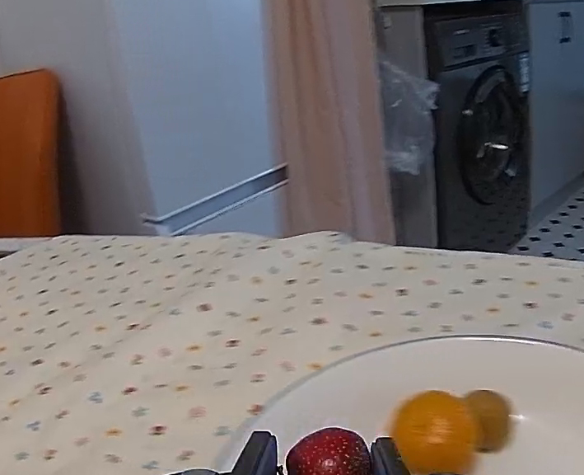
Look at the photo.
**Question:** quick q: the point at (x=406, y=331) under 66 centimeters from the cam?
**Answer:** yep

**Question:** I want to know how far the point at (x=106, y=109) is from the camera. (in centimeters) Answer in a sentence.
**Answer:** The point at (x=106, y=109) has a depth from the camera of 105.7 centimeters.

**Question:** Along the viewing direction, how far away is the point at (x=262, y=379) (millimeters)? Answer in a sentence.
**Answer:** The distance between the lens and the point at (x=262, y=379) is 340 millimeters.

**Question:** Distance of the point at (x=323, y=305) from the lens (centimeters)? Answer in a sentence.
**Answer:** The distance from the camera to the point at (x=323, y=305) is 41.5 centimeters.

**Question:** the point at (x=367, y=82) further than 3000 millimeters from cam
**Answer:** nope

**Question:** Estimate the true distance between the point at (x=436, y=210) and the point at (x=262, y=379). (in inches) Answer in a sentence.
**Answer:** The segment joining the point at (x=436, y=210) and the point at (x=262, y=379) has a length of 56.3 inches.

